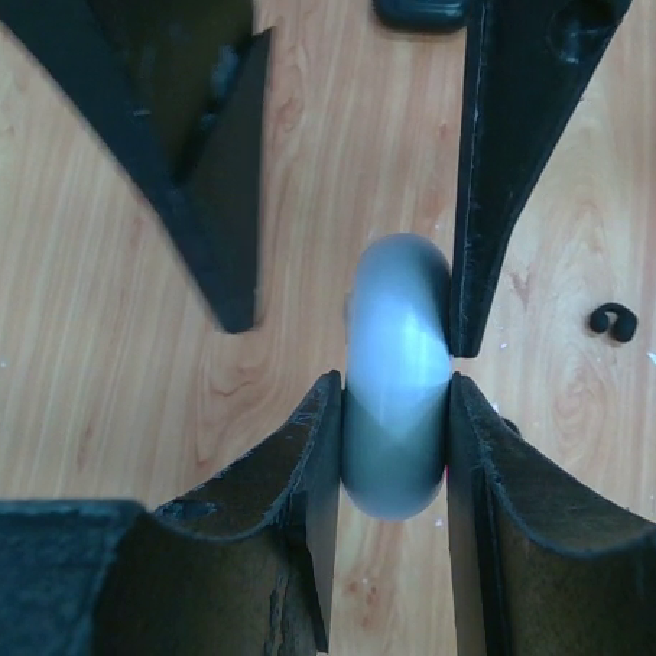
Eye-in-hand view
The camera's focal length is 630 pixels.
Find the true width of the white charging case. Tell me briefly.
My estimate is 23 millimeters.

How long would the white charging case be if I held it up to a ruler? Tell me briefly.
Estimated 64 millimeters.

From where this photo was taken, how far away is the white charging case? Tell me briefly.
128 millimeters or so.

